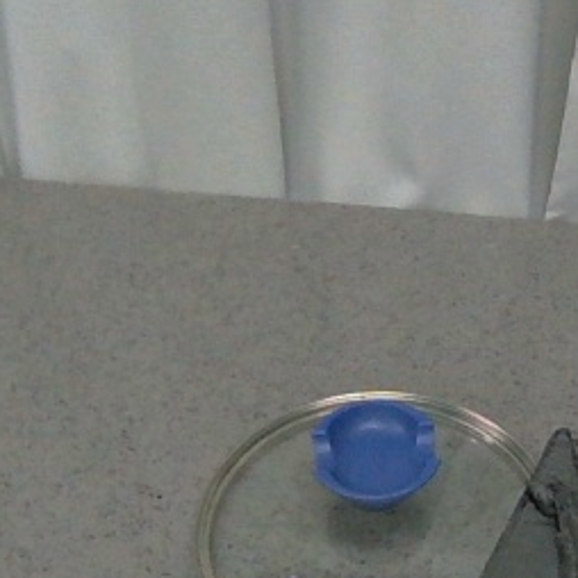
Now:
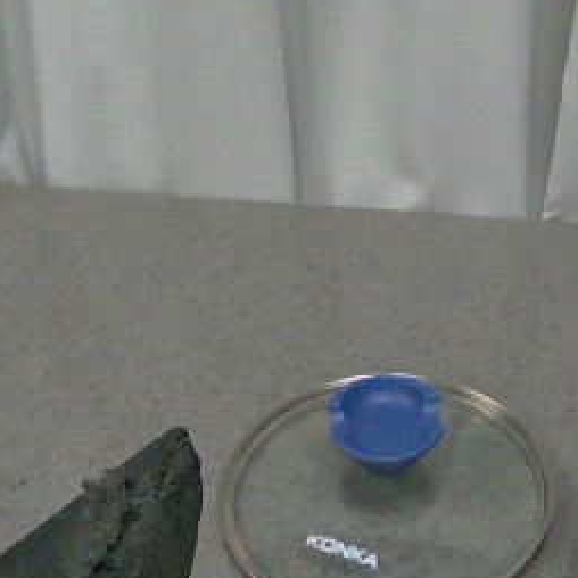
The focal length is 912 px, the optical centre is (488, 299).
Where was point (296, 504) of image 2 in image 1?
[278, 538]
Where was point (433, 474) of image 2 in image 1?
[427, 505]
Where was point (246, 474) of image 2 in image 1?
[225, 503]
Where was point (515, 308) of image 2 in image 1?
[516, 317]
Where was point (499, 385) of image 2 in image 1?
[499, 404]
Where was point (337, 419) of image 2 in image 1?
[323, 450]
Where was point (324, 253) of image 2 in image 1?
[314, 255]
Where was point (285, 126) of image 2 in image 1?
[274, 118]
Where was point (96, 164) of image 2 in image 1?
[74, 157]
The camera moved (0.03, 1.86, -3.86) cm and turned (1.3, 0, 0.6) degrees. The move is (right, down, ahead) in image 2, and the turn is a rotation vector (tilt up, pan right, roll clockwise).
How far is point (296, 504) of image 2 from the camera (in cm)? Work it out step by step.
Match in image 1: (278, 538)
Lens distortion: small
Corrected for the turn = (278, 538) rotated by (-1.3, 0, -0.6) degrees = (279, 562)
Disparity in y = 562 - 504 = 58 px
Pixels from centre = 562 - 299 = 263 px
Depth = (focal length * move down - pixels from centre * move ahead) / disparity = (912 * 1.86 - 263 * (-3.86)) / 58 = (1696.32 - (-1015.18)) / 58 = 2711.5 / 58 = 46.8 cm
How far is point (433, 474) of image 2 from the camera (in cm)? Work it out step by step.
Match in image 1: (427, 505)
Lens distortion: small
Corrected for the turn = (427, 505) rotated by (-1.3, 0, -0.6) degrees = (429, 527)
Disparity in y = 527 - 474 = 53 px
Pixels from centre = 527 - 299 = 228 px
Depth = (focal length * move down - pixels from centre * move ahead) / disparity = (912 * 1.86 - 228 * (-3.86)) / 53 = (1696.32 - (-880.08)) / 53 = 2576.4 / 53 = 48.6 cm
